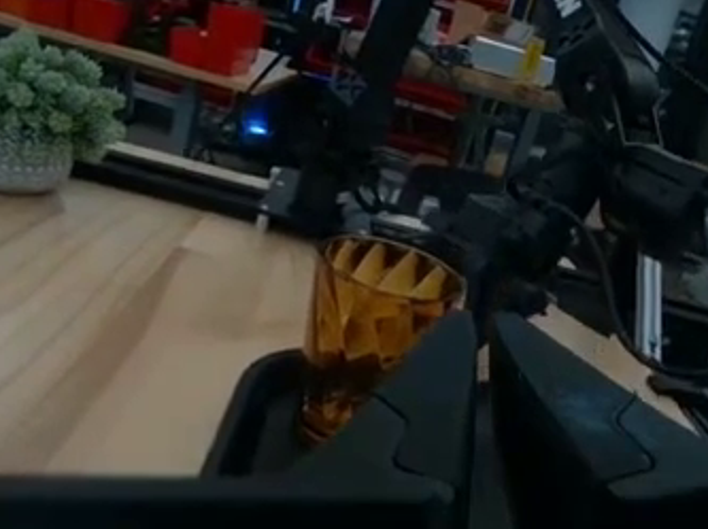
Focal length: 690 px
What's the left-right separation from the fingertips to the cup, in cm? Just the number. Count right as positive. -> -5.4
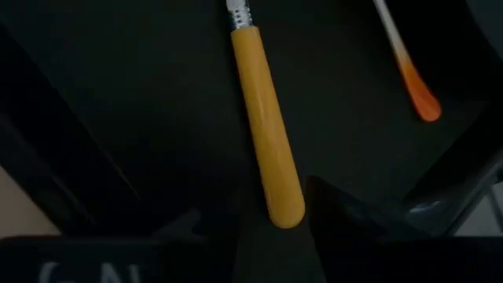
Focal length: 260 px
What's the left-right separation from the fingertips to the orange handle at column 273, row 152, in cm? Just the number. Count right as positive. -> -0.1
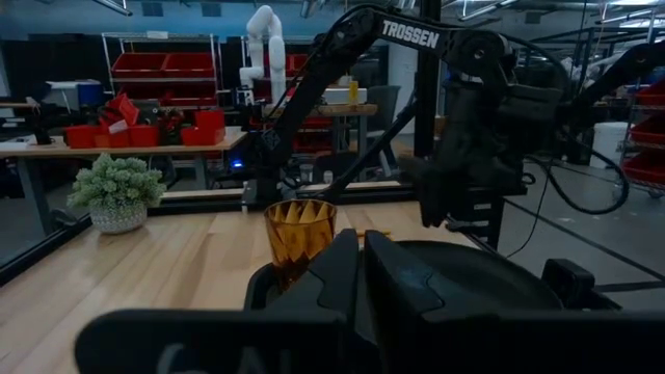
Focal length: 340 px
What's the left-right separation from the fingertips to the cup at column 306, row 232, in cm? Just the number. Use signs: + is right. -> -4.5
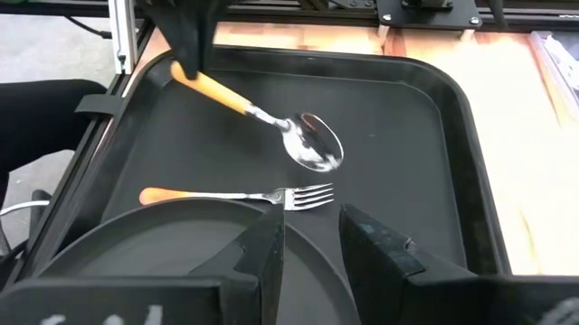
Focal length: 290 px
What's the left-right separation from the fingertips to the round black plate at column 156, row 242, in cm? Just the number. Count right as positive. -> -11.9
